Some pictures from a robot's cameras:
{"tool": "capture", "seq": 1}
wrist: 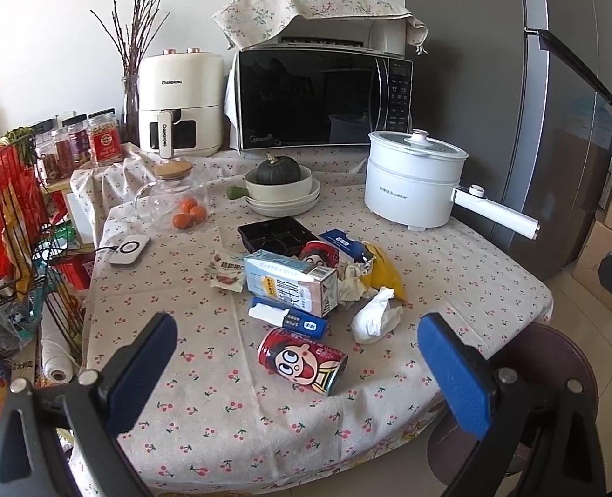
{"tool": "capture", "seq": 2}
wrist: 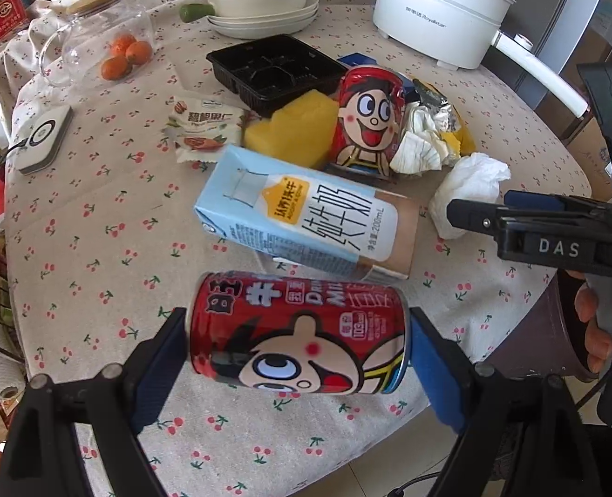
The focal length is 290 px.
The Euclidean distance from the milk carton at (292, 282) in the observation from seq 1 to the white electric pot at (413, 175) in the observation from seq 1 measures 36cm.
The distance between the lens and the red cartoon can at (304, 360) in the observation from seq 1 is 27cm.
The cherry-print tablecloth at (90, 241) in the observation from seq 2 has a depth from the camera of 18cm.
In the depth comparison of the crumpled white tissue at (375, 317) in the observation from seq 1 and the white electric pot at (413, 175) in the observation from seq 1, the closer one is the crumpled white tissue.
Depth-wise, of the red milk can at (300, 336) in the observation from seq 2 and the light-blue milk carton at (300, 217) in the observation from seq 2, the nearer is the red milk can.
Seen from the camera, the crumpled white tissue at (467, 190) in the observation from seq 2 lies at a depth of 18cm.
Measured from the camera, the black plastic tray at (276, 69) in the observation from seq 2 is 25cm away.
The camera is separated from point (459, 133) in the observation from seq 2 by 19cm.
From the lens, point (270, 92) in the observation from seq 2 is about 26cm away.
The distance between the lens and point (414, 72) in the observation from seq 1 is 81cm.
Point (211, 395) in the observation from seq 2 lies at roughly 15cm from the camera.
